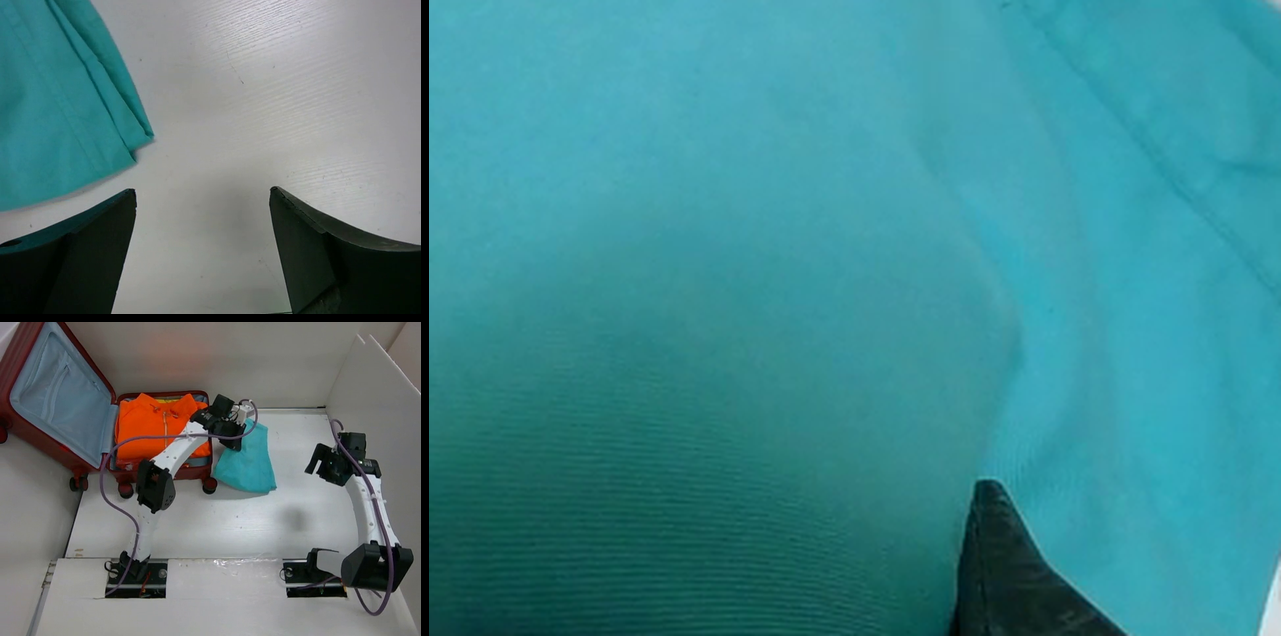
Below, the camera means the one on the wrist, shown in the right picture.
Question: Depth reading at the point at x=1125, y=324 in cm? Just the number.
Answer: 28

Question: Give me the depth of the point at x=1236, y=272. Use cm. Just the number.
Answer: 29

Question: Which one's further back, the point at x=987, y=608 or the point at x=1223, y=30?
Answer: point at x=1223, y=30

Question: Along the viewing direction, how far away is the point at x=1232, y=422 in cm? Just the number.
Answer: 29

